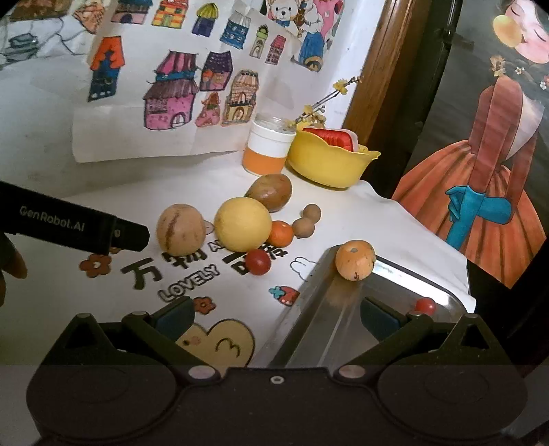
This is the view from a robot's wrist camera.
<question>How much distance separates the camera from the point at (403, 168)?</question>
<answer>75.8 centimetres</answer>
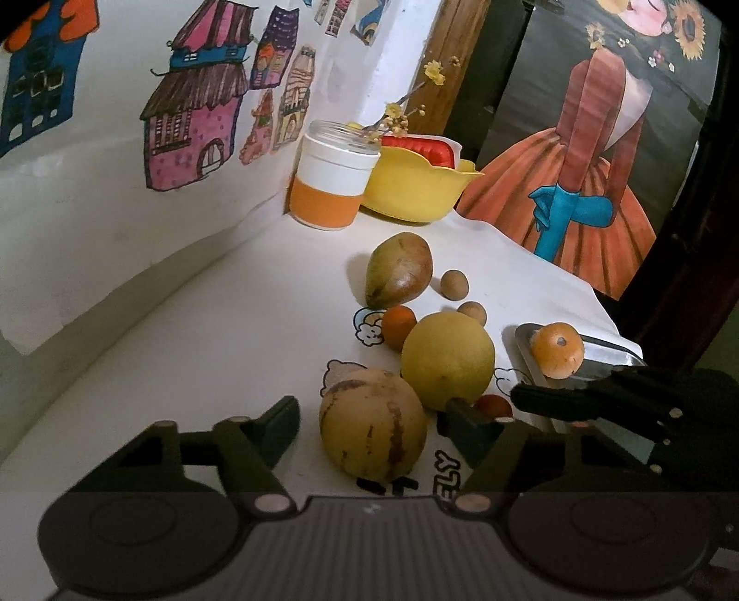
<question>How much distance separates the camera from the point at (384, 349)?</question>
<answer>23.3 centimetres</answer>
